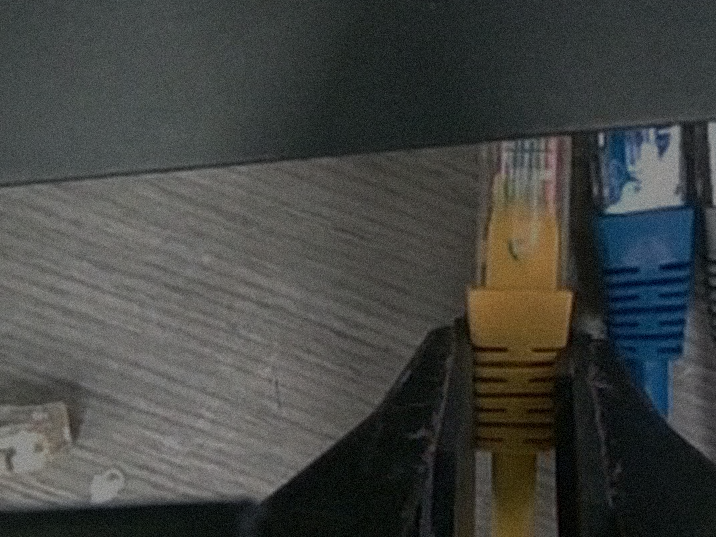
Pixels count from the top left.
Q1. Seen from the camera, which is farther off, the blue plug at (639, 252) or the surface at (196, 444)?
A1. surface at (196, 444)

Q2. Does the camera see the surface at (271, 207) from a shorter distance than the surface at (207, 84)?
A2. No

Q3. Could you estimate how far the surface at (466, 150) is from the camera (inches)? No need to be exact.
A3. 6

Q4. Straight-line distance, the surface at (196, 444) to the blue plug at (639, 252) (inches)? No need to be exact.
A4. 3

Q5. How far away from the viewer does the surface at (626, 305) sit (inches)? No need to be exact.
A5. 5

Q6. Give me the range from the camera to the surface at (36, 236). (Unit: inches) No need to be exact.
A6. 6

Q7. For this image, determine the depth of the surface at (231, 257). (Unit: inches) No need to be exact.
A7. 6

